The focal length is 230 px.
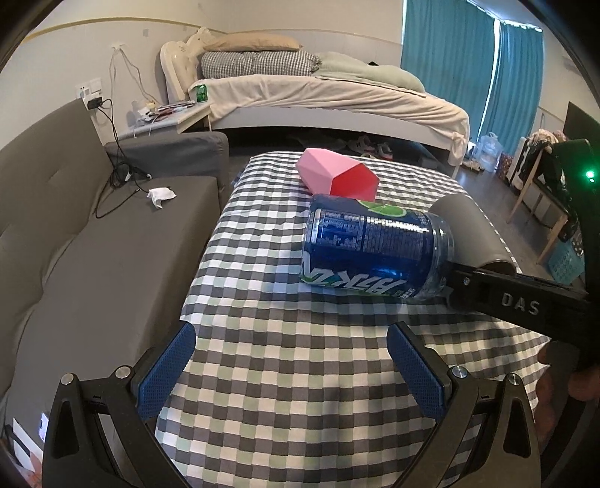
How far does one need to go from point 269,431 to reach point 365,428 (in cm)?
6.1

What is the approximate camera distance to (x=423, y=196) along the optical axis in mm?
295

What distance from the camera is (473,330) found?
153mm

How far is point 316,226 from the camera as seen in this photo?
14.3 centimetres

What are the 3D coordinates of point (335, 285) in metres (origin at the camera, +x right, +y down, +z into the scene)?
(0.030, 0.019, 0.156)

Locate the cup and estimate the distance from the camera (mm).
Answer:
(471,229), 152 mm

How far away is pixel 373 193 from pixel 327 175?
58 millimetres

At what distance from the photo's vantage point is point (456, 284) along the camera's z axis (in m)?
0.143

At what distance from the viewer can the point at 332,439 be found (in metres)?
0.109

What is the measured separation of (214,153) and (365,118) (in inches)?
41.42

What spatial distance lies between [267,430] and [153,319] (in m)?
0.384

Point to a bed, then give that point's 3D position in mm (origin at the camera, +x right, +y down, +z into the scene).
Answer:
[319, 94], at (174, -1014, 1168)

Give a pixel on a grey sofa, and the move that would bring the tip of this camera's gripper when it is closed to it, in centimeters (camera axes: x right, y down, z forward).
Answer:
(93, 244), offset (-59.7, -7.4, 37.5)

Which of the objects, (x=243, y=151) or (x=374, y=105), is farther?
(x=243, y=151)

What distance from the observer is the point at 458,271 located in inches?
5.51

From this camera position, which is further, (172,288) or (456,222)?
(172,288)

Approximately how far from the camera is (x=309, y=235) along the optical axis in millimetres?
143

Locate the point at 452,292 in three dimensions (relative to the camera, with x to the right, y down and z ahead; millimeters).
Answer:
(131, 28, 153)

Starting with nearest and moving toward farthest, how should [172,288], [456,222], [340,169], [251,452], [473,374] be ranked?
[251,452], [473,374], [456,222], [340,169], [172,288]

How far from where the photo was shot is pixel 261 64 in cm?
114.4
